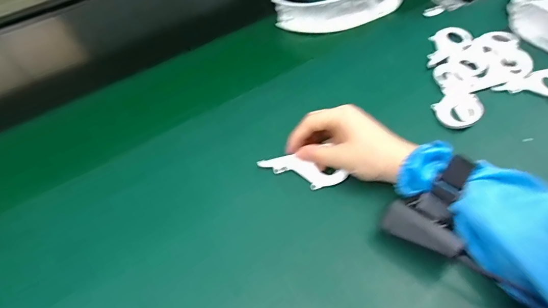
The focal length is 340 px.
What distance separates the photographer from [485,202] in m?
0.279

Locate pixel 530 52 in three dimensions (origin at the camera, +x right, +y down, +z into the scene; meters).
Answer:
(0.349, -0.138, 0.432)

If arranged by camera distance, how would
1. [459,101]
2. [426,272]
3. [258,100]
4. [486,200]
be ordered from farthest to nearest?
[258,100] → [459,101] → [426,272] → [486,200]

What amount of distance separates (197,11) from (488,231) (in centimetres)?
151.9

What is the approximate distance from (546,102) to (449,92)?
0.391 feet

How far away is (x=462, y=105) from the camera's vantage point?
40.1 cm

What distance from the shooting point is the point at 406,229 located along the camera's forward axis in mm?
291

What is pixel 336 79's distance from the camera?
1.996 ft

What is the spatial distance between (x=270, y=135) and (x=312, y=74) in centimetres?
13.2

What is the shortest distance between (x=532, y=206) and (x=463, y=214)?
0.053 metres

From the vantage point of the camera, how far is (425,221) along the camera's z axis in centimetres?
28.4

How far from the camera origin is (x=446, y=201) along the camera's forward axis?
289mm

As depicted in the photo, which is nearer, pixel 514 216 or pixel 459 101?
pixel 514 216

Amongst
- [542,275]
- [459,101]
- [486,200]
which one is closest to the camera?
[542,275]

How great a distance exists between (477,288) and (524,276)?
4.4cm

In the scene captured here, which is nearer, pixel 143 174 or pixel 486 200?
pixel 486 200

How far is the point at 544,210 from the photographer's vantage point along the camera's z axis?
0.260 metres

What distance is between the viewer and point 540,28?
44.3 centimetres

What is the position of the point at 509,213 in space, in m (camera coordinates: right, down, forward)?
(0.195, 0.049, 0.269)

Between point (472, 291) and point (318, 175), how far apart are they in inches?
7.00

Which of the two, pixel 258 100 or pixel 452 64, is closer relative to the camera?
pixel 452 64

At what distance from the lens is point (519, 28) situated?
0.466 meters

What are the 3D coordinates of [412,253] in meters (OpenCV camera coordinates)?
(0.133, 0.096, 0.323)
